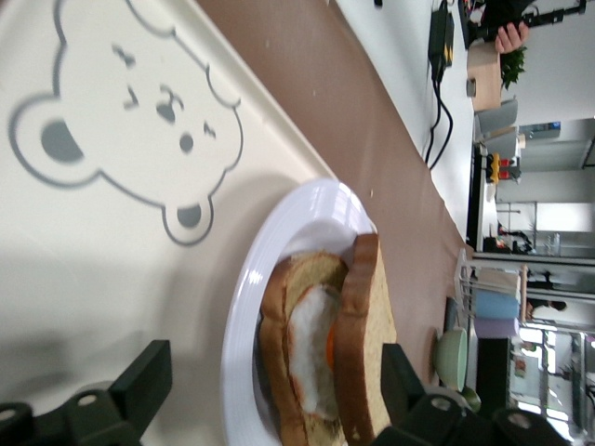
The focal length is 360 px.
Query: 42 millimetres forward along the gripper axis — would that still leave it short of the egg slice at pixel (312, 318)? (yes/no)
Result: Yes
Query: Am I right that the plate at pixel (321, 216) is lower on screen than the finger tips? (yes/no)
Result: No.
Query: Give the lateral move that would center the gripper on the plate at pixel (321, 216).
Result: Roughly 25 millimetres right.
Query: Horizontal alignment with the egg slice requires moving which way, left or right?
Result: Hmm, right.
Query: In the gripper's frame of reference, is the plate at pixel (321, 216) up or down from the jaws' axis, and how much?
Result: The gripper should go 61 millimetres up.
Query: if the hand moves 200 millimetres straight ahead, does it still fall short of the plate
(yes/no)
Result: No
